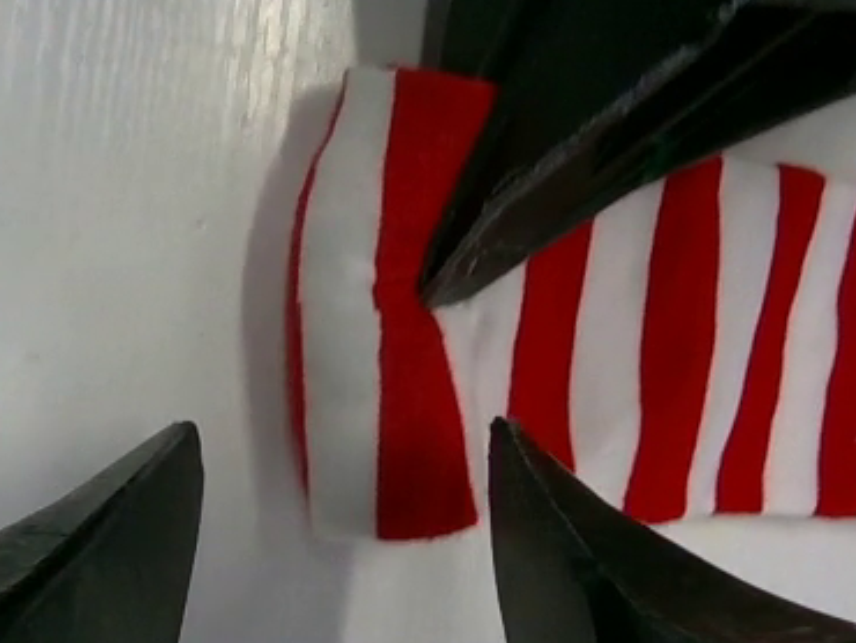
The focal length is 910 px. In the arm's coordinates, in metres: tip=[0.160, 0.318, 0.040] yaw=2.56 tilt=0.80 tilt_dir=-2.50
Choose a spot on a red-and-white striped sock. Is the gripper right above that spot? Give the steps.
Red-and-white striped sock: at (794, 341)
Spot straight below the gripper: (308, 421)
Gap right in the picture: about 0.122 m
Gap up in the picture: about 0.009 m
Picture right, in the arm's axes = (cos(yaw), sin(yaw)) = (cos(2.56), sin(2.56)) = (-0.836, 0.549)
Picture up, in the arm's axes = (-sin(yaw), cos(yaw)) = (-0.549, -0.836)
Move = gap right * picture right + gap up * picture up = 0.122 * (-0.836, 0.549) + 0.009 * (-0.549, -0.836) = (-0.107, 0.059) m
New position = tip + move = (0.160, 0.318) + (-0.107, 0.059) = (0.053, 0.377) m
Distance to move = sqrt((-0.107)^2 + 0.059^2) = 0.122 m
Lined up (within 0.02 m)? 0.122 >= 0.02, so no
